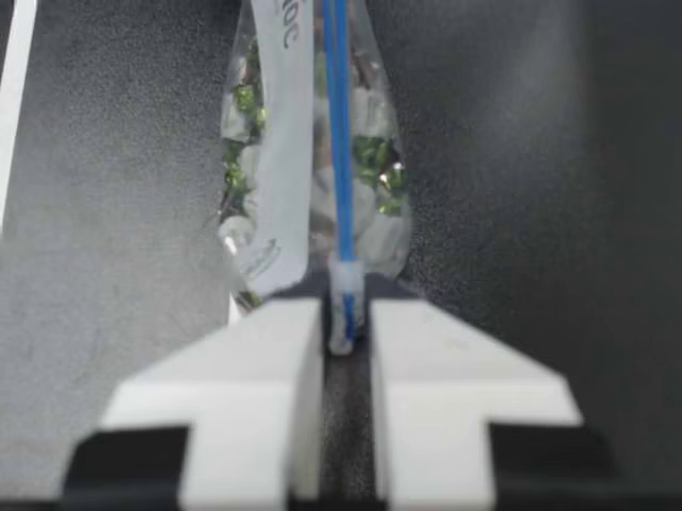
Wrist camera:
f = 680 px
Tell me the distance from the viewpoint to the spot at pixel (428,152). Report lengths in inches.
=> 11.9 in
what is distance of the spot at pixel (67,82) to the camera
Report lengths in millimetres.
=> 294 mm
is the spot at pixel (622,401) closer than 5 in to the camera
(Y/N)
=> N
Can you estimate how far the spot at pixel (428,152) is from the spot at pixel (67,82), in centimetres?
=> 16.1 cm
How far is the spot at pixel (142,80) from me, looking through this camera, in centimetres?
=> 29.6 cm
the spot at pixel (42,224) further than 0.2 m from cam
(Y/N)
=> Y
